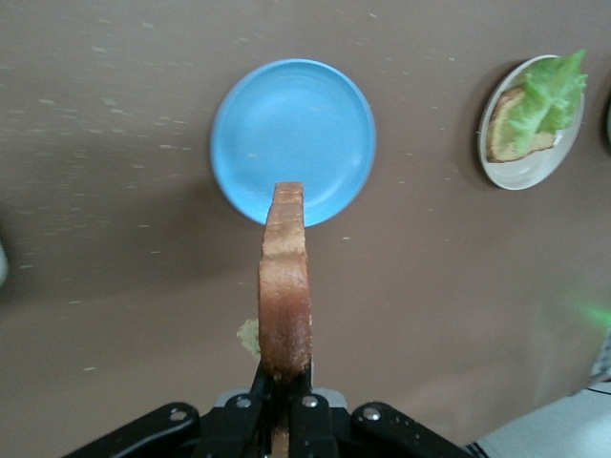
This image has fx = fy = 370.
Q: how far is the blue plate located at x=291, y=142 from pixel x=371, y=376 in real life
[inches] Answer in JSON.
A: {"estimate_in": 18.1}
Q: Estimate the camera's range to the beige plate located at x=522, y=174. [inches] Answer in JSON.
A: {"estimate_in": 23.8}
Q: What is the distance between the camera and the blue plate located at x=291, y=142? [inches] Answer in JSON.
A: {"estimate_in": 17.7}
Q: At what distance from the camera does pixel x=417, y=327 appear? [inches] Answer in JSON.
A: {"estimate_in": 26.6}
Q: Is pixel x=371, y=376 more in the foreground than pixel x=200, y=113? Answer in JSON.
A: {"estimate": false}
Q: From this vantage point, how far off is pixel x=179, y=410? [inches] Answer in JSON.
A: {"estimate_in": 4.3}
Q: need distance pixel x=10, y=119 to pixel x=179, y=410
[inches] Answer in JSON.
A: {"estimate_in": 14.9}
